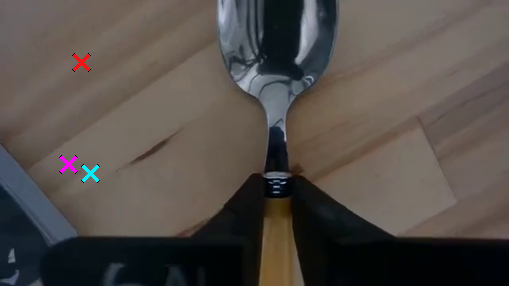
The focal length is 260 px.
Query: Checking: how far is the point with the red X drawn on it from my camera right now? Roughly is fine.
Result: 92 mm
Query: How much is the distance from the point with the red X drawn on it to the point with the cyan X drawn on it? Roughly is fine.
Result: 42 mm
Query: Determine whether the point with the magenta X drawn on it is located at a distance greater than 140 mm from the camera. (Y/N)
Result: N
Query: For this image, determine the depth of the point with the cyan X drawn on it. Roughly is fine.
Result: 101 mm
